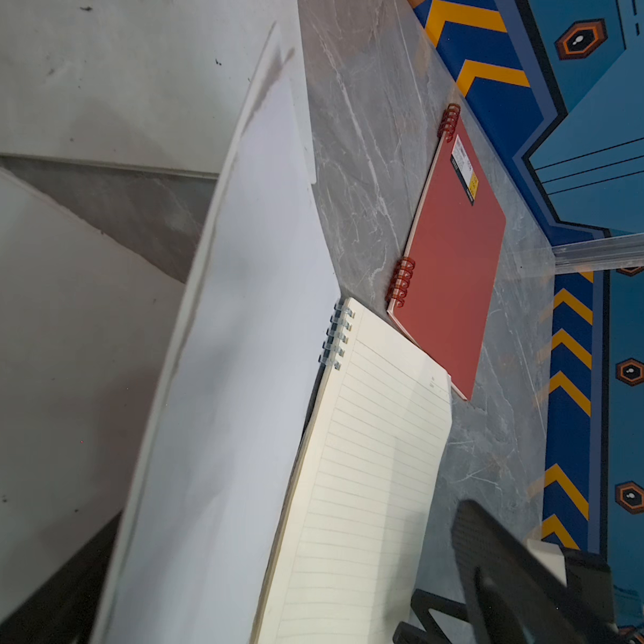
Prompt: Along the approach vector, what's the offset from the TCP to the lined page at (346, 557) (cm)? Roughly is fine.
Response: about 10cm

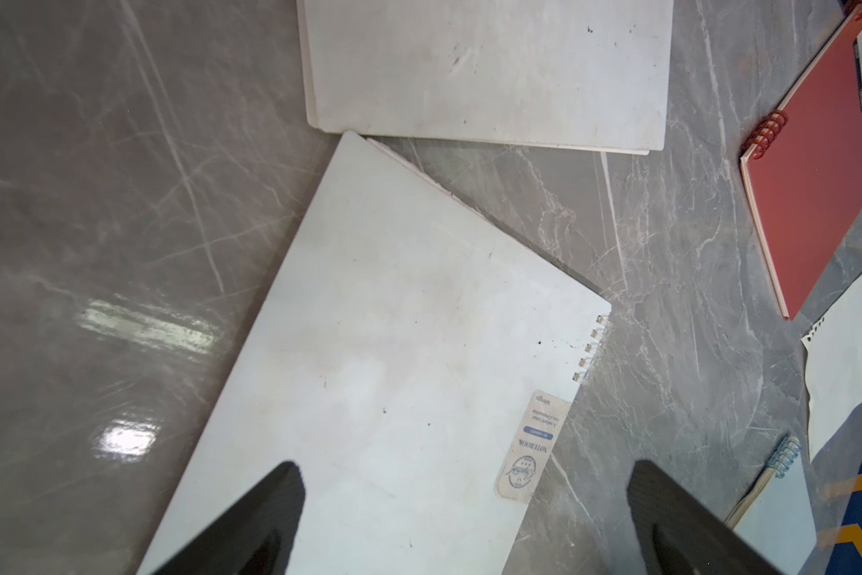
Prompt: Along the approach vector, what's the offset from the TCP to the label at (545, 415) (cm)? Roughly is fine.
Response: about 10cm

